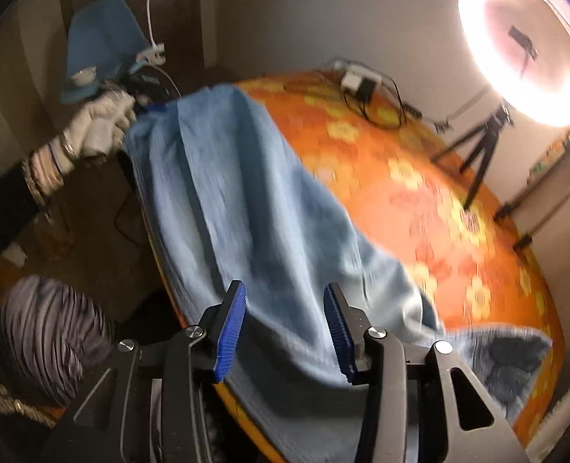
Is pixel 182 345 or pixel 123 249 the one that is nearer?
pixel 182 345

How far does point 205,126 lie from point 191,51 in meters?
1.614

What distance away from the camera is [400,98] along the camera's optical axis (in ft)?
1.542

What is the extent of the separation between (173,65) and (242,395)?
199.1 cm

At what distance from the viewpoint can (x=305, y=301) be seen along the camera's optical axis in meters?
0.220

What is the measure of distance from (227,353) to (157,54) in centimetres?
90.6

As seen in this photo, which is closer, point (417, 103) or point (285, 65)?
point (417, 103)

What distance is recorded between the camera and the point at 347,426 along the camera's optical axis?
166mm

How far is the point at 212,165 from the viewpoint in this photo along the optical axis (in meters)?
0.321

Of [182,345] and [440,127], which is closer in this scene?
[182,345]

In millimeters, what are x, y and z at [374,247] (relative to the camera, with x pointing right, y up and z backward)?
(109, -20, -269)

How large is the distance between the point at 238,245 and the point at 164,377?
212 millimetres

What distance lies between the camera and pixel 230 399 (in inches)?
7.03

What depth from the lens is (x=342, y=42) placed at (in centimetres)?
50.0

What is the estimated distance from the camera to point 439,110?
1.299 ft

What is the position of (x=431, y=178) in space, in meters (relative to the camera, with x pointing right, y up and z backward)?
(0.288, 0.104, -0.386)

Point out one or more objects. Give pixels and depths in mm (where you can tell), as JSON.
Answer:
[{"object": "small tripod", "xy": [492, 137]}, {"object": "ring light", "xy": [523, 54]}, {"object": "striped trouser leg", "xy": [47, 323]}, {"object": "jeans", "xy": [243, 225], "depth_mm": 275}]

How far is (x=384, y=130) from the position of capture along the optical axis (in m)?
0.449
